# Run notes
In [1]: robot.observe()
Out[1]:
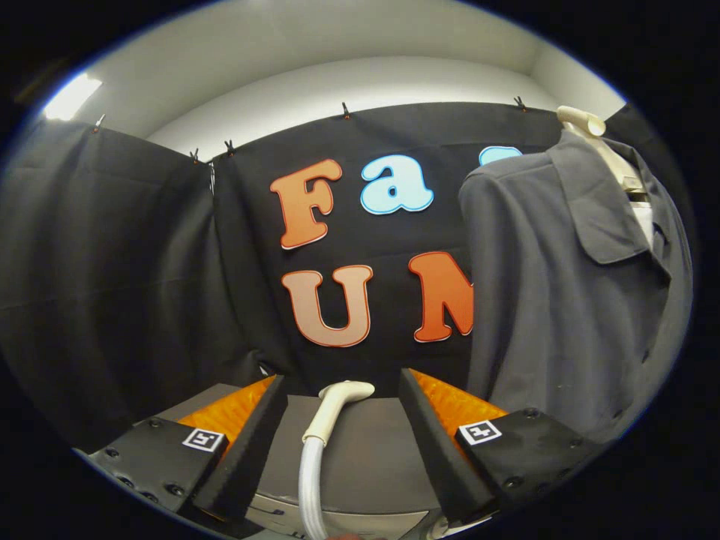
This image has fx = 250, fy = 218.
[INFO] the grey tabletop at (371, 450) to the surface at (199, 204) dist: 105.9 centimeters
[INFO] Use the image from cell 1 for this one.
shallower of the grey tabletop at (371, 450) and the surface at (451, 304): The grey tabletop at (371, 450)
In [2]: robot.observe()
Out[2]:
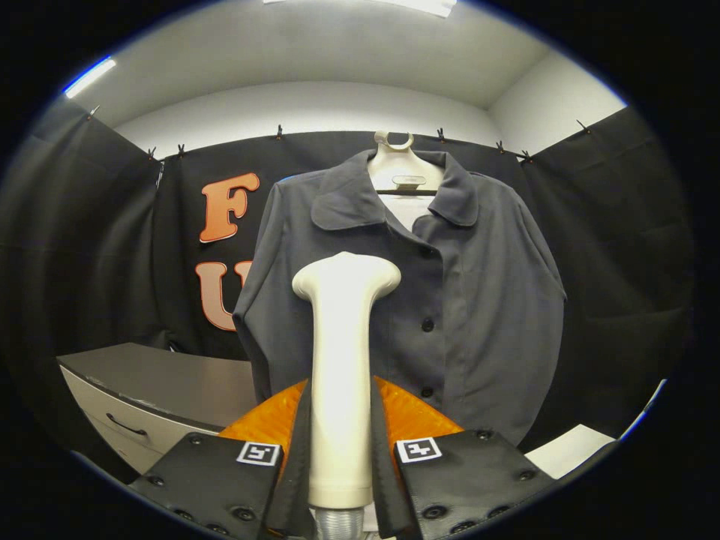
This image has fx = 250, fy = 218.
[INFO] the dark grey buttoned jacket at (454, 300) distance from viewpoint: 27.8 centimeters
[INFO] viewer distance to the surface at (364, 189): 29.3 centimeters
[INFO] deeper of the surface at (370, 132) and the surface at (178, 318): The surface at (370, 132)
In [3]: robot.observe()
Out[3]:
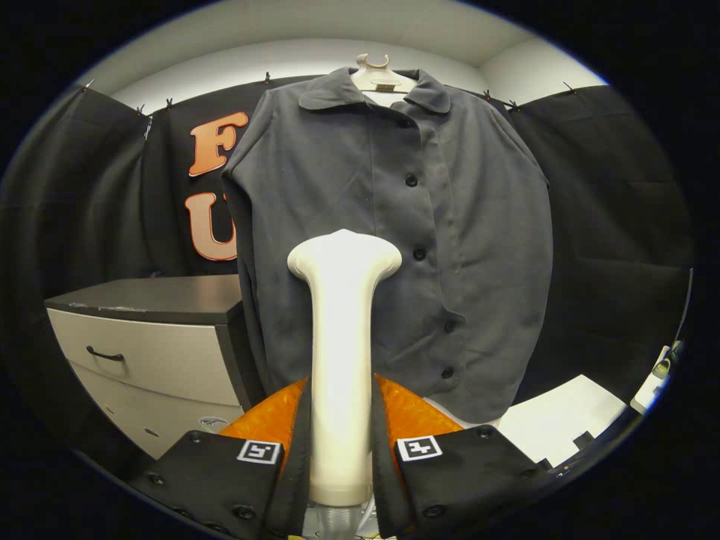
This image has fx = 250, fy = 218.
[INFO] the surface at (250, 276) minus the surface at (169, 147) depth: -48.5 centimeters
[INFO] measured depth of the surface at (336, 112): 26.0 centimeters
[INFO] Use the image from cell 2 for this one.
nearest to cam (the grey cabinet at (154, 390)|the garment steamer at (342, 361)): The garment steamer
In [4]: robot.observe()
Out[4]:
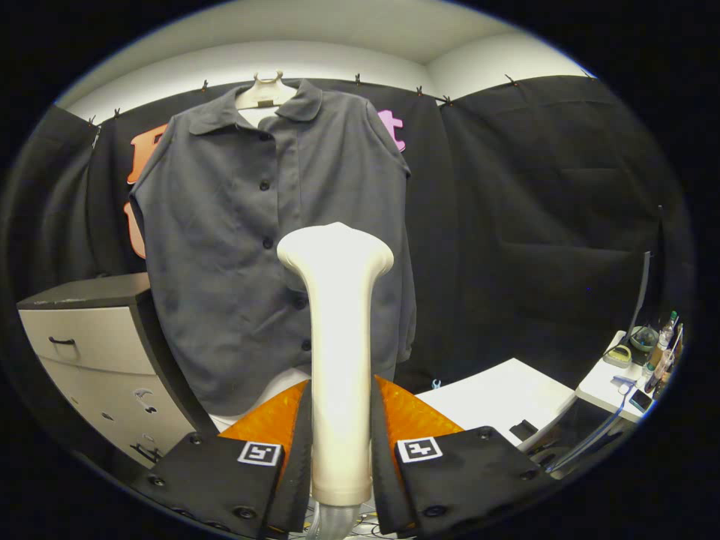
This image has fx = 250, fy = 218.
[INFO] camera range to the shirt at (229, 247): 30.7 centimeters
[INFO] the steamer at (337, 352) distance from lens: 12.4 centimeters
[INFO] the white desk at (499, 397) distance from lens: 55.3 centimeters
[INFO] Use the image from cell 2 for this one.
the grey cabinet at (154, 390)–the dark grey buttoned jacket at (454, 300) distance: 49.9 centimeters
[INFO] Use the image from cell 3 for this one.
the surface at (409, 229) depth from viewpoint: 26.9 centimeters
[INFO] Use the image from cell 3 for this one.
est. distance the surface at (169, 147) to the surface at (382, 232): 117.4 centimeters
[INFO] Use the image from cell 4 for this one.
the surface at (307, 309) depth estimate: 34.4 centimeters
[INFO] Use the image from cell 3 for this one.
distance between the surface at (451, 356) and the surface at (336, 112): 39.0 centimeters
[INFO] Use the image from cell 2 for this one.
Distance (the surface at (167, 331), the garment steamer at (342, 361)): 112.5 centimeters
